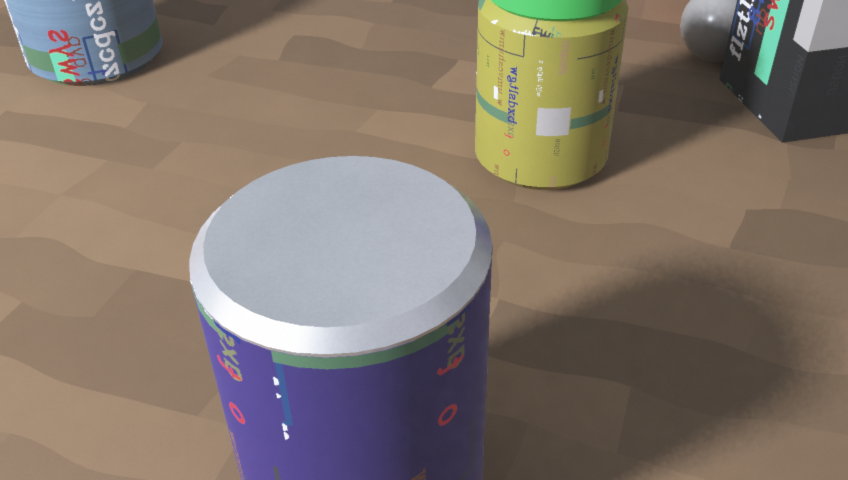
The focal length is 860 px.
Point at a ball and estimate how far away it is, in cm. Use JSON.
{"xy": [707, 27], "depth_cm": 47.7}
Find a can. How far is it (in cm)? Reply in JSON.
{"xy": [348, 322], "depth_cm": 18.4}
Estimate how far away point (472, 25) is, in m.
0.55
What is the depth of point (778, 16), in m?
0.42
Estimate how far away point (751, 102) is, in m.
0.46
